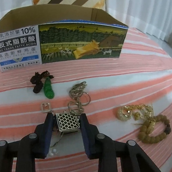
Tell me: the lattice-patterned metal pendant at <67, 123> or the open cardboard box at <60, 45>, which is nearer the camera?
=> the lattice-patterned metal pendant
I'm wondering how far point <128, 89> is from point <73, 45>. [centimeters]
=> about 12.9 centimeters
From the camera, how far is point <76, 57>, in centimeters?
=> about 20.4 centimeters
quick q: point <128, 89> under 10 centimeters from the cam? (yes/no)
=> no
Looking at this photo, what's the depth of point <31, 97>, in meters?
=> about 0.134 meters
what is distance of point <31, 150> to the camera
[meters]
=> about 0.055 meters
